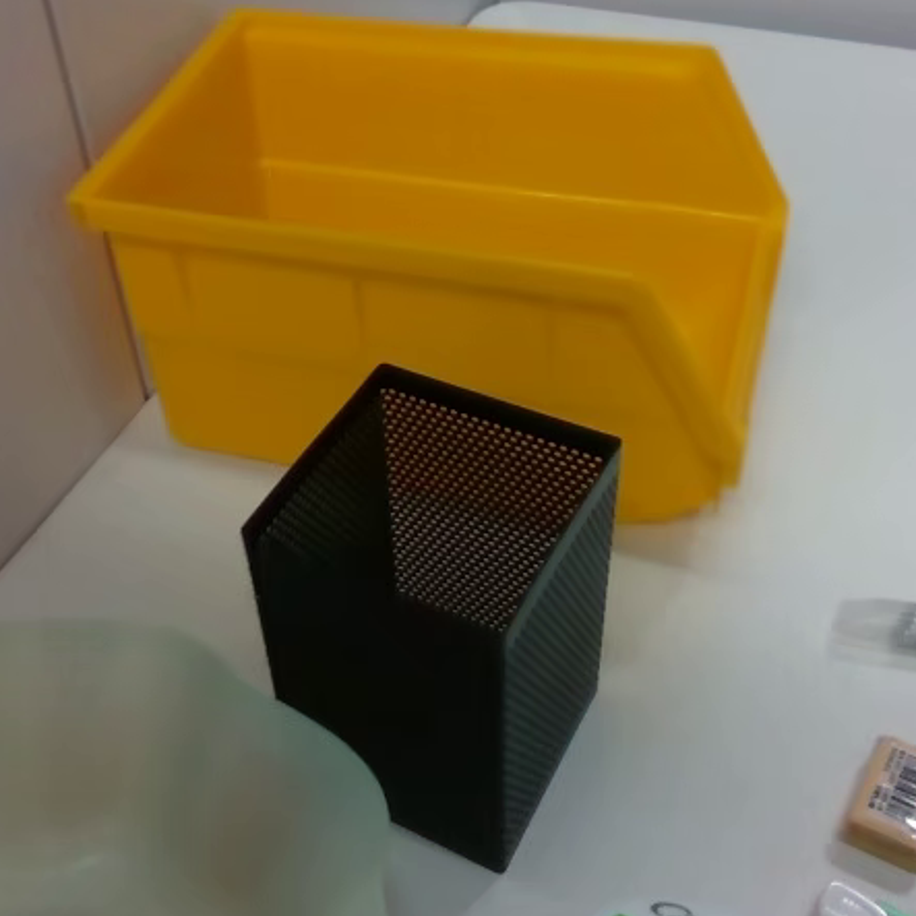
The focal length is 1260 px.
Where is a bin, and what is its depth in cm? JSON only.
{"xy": [433, 323], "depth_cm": 39.3}
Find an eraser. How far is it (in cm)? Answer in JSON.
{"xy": [902, 799], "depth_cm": 35.1}
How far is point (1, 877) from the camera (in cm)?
36.2
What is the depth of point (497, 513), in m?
0.36
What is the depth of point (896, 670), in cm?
39.5
